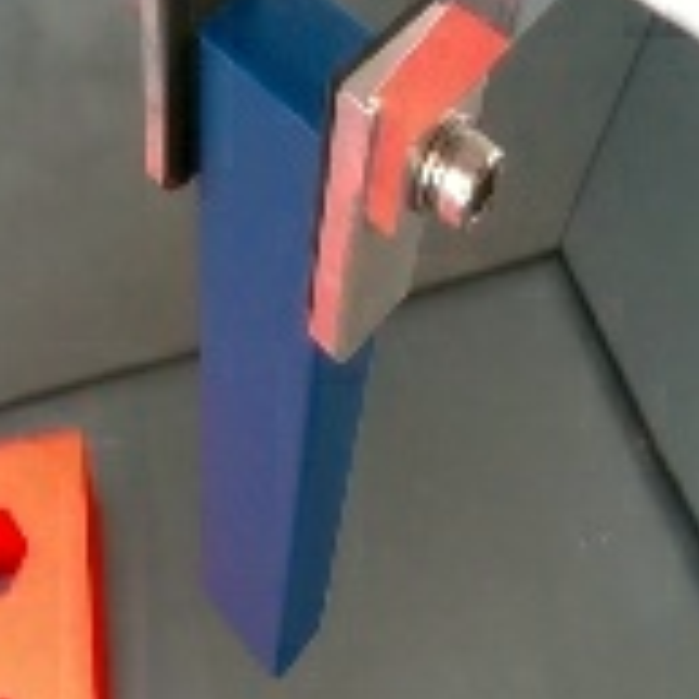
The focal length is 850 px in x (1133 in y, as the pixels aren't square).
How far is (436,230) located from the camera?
488mm

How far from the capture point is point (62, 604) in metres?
0.336

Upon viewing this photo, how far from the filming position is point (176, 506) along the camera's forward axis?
419mm

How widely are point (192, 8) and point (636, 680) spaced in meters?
0.350

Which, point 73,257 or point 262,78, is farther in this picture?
point 73,257

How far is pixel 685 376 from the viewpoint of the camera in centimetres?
44.6

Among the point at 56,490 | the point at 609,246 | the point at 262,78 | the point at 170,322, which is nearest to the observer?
the point at 262,78

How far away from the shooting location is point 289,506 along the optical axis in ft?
0.631

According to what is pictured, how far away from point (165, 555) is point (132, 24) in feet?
0.655

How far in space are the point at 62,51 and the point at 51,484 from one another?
164mm

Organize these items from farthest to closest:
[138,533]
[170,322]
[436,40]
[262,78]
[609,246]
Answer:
[609,246]
[170,322]
[138,533]
[262,78]
[436,40]

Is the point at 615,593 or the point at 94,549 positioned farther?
the point at 615,593

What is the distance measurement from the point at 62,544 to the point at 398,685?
0.160 metres

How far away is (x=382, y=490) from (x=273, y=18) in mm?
310

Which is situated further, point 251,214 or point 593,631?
point 593,631

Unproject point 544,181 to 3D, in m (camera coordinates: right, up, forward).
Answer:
(0.106, 0.069, 0.495)

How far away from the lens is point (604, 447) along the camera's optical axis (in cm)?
46.9

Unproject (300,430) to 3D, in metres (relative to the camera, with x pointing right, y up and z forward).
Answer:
(-0.010, -0.013, 0.174)

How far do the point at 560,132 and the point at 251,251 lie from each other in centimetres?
35.4

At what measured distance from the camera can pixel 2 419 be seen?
426 millimetres

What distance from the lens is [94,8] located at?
41.2 centimetres

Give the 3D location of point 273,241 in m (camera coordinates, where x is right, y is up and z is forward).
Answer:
(-0.014, 0.014, 0.151)

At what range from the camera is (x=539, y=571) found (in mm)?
429
